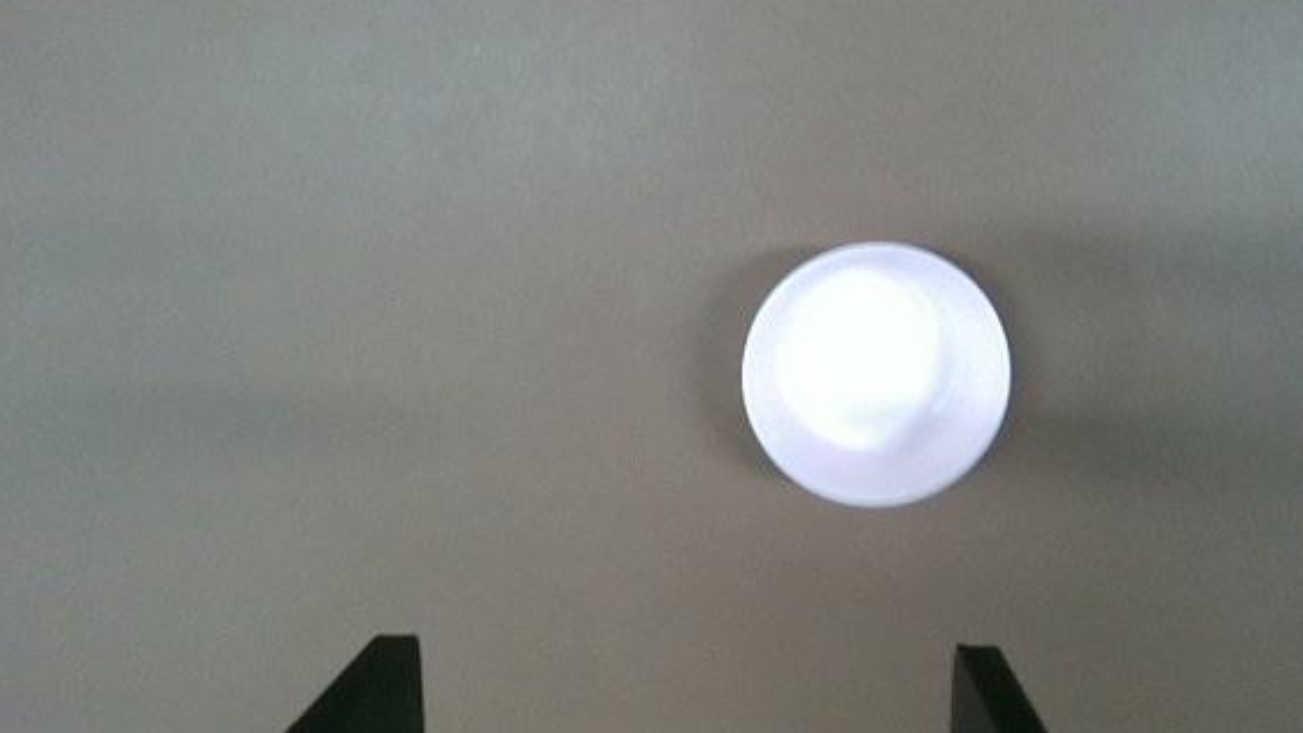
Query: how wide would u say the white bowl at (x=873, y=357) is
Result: 12.4 centimetres.
